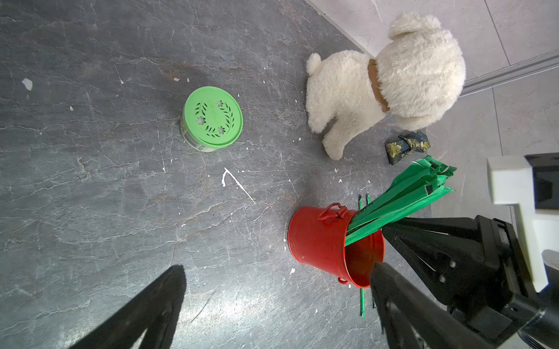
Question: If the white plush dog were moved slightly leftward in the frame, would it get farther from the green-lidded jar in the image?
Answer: no

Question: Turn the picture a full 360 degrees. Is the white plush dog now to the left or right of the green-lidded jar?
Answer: right

